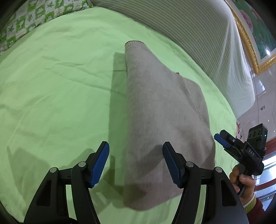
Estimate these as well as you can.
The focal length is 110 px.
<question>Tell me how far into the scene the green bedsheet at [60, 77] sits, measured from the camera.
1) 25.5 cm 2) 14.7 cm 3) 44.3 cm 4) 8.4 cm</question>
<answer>2) 14.7 cm</answer>
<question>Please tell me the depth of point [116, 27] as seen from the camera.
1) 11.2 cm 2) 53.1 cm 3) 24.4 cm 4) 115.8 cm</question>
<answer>3) 24.4 cm</answer>
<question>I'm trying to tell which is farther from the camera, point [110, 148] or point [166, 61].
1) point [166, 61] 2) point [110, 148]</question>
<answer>1) point [166, 61]</answer>
